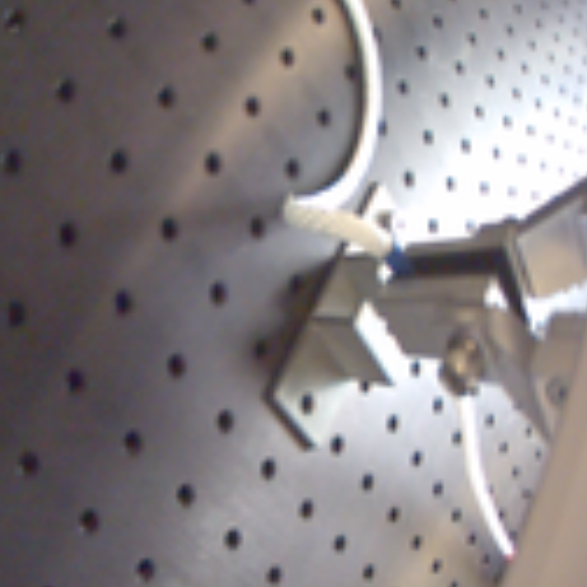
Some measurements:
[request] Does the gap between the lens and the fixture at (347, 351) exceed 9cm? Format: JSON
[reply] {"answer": true}
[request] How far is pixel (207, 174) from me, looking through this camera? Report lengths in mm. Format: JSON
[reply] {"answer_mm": 165}
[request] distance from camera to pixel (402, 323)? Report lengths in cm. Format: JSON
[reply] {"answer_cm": 12.9}
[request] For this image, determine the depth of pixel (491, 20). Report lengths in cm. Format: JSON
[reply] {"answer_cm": 27.3}
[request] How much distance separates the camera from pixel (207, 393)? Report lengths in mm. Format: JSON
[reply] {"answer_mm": 166}
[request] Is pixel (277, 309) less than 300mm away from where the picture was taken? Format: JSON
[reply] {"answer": true}
